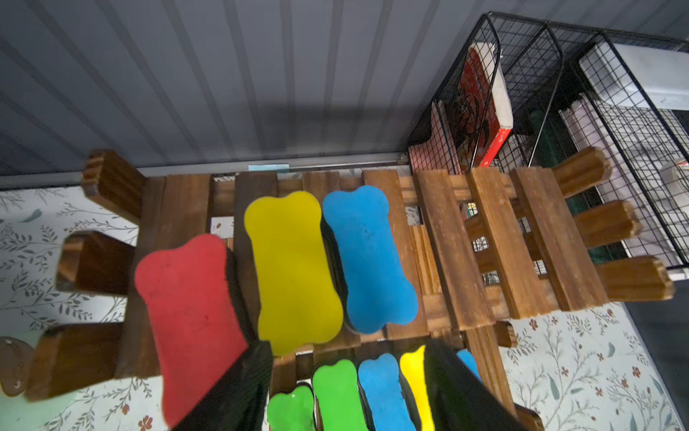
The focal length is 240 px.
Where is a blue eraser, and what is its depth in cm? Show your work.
Position in the image: (381, 293)
Edge pixels: (354, 191), (386, 323)
Span in the image = √((386 - 354)² + (323 - 191)²) = 136 px
Physical span ≈ 6.4 cm
Distance from the camera = focal length · physical span / span in the image = 240 · 6.4 / 136 = 11.3 cm
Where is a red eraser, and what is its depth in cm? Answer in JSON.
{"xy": [180, 277], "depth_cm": 10.8}
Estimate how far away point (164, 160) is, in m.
0.440
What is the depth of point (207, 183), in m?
0.147
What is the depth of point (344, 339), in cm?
12.6
